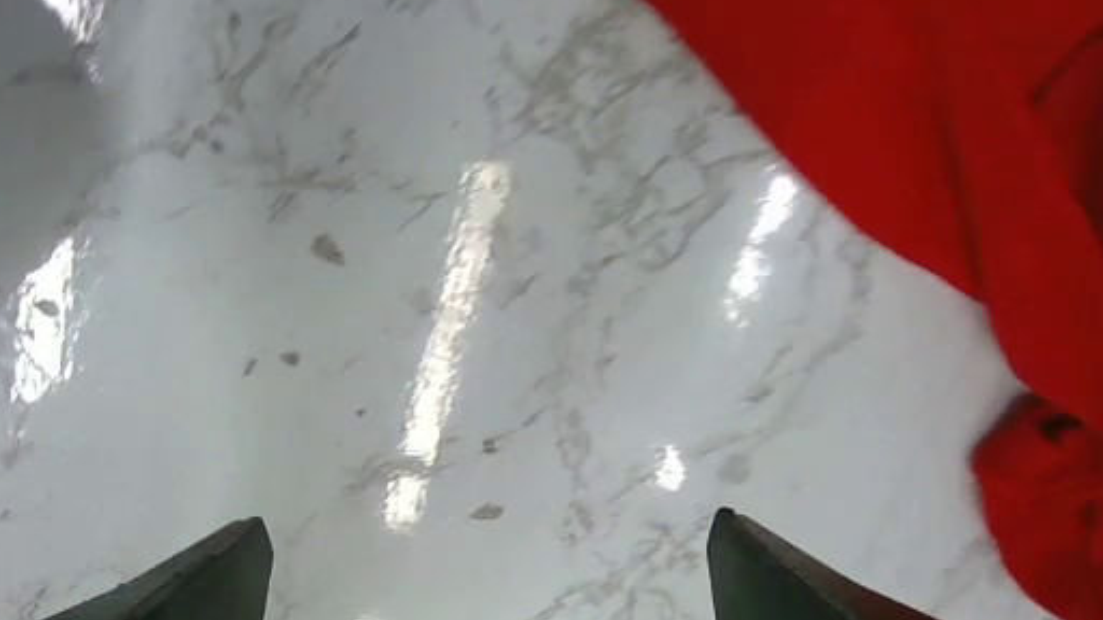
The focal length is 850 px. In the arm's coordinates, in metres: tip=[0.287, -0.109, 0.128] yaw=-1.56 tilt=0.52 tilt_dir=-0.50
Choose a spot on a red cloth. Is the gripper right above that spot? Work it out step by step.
Red cloth: at (959, 74)
Where the gripper would land: (383, 343)
Gap right in the picture: about 0.180 m
Gap up in the picture: about 0.072 m
Picture right, in the arm's axes = (cos(yaw), sin(yaw)) = (cos(-1.56), sin(-1.56)) = (0.011, -1.000)
Picture up, in the arm's axes = (-sin(yaw), cos(yaw)) = (1.000, 0.011)
Move = gap right * picture right + gap up * picture up = 0.180 * (0.011, -1.000) + 0.072 * (1.000, 0.011) = (0.074, -0.179) m
Goal = tip + move = (0.287, -0.109) + (0.074, -0.179) = (0.361, -0.288) m
Distance to move = sqrt(0.074^2 + (-0.179)^2) = 0.194 m
Lined up (within 0.02 m)? 0.194 >= 0.02, so no
